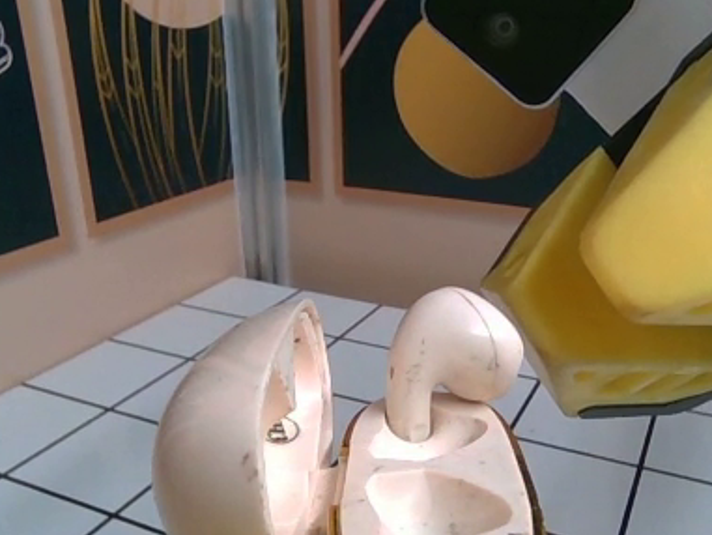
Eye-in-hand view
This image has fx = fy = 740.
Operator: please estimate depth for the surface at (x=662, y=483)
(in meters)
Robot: Around 0.486 meters.
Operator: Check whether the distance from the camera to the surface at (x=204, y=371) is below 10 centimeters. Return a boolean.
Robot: True
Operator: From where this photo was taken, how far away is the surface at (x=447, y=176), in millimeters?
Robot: About 793 millimeters from the camera.
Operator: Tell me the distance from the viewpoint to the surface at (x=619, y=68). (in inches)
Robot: Close to 7.5 inches.
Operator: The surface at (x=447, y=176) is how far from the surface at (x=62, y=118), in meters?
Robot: About 0.372 meters apart.
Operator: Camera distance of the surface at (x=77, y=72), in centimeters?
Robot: Around 66.4 centimeters.
